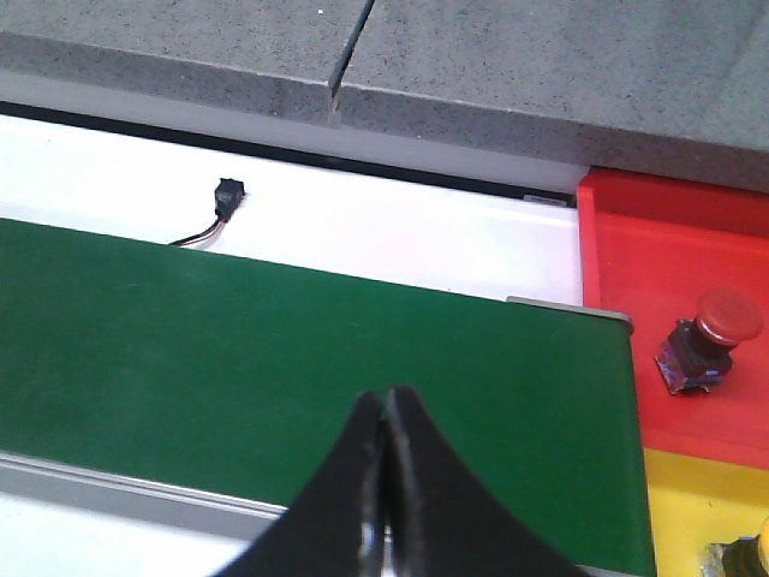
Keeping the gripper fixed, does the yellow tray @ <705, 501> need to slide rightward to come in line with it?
No
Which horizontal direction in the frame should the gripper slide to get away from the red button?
Left
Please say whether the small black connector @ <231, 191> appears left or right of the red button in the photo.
Left
